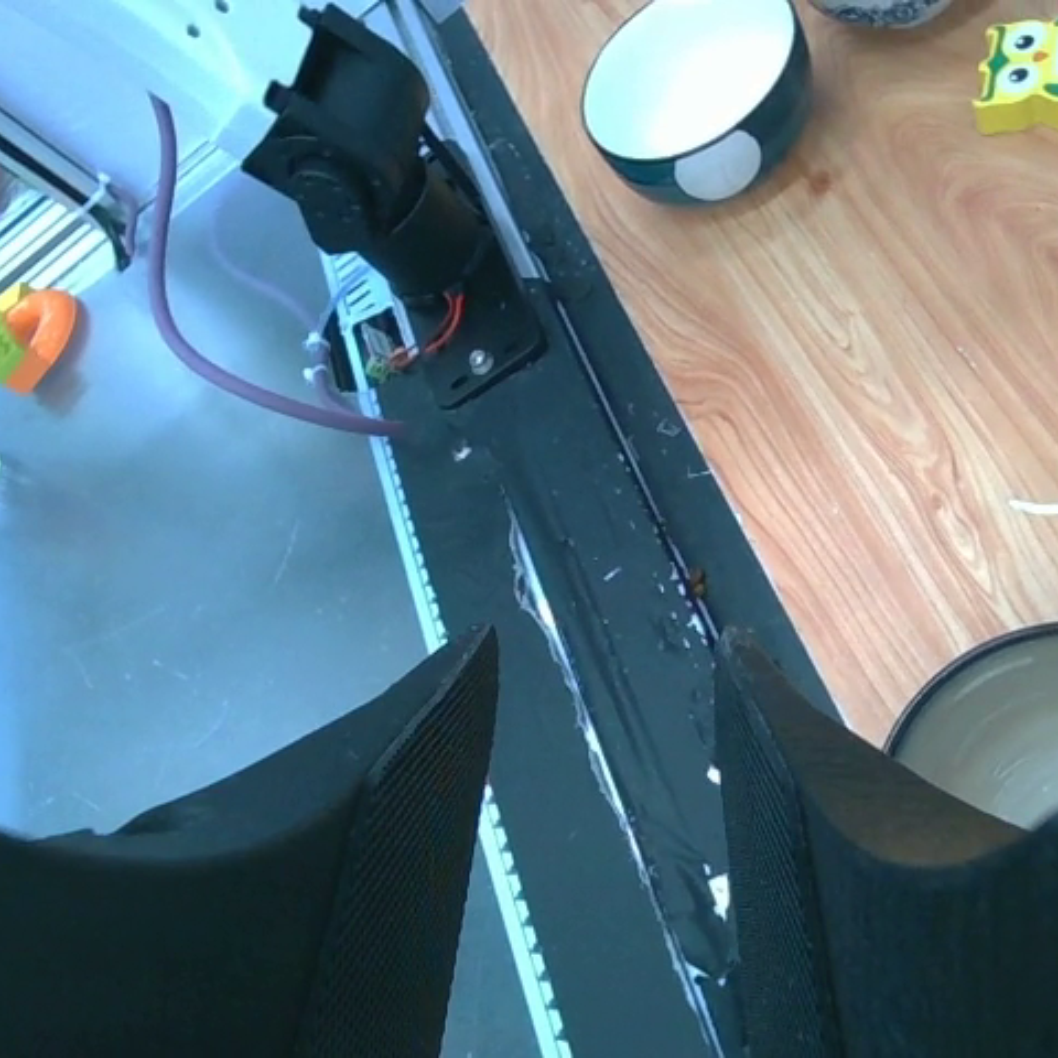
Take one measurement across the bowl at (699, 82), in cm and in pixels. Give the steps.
Physical span ≈ 11.2 cm
Edges: (583, 102), (810, 102)
Span in pixels = 810 - 583 = 227 px
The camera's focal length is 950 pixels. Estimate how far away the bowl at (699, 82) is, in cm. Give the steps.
Depth = focal length × physical span / span in pixels = 950 × 11.2 / 227 = 46.9 cm
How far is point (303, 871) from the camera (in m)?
0.064
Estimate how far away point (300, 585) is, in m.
0.518
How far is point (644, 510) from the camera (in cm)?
43.9
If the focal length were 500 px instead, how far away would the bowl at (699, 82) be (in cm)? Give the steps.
Depth = focal length × physical span / span in pixels = 500 × 11.2 / 227 = 24.7 cm
